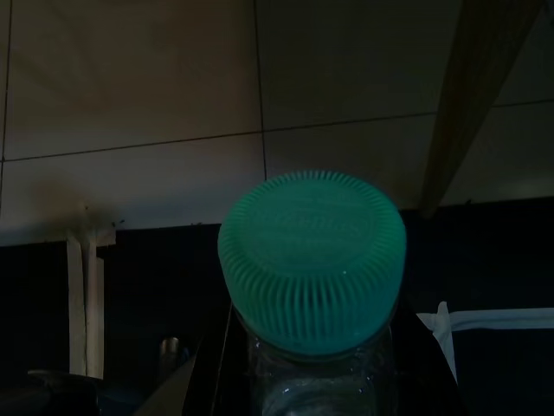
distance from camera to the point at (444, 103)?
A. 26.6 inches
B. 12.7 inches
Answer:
B
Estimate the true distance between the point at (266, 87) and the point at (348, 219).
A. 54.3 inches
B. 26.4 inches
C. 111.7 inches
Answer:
B
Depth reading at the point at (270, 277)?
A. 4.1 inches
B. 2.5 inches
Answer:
B
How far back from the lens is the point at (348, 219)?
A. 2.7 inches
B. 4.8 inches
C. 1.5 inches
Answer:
A
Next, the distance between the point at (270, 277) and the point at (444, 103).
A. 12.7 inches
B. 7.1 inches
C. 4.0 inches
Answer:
A
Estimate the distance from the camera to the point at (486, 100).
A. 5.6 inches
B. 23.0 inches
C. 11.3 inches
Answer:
C
